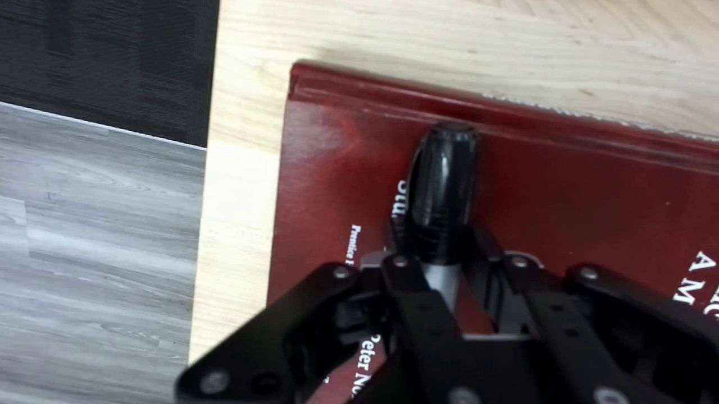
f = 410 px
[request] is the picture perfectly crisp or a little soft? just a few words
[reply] a little soft
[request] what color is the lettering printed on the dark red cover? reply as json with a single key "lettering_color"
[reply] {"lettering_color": "white"}
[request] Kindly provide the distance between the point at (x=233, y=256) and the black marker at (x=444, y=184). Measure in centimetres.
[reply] 13 cm.
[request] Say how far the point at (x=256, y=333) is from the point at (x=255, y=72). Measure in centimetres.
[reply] 13 cm.
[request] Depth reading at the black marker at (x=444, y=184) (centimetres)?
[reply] 15 cm.
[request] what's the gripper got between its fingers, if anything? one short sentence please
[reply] it seems to have a marker-like object with a glossy black end between its fingers.
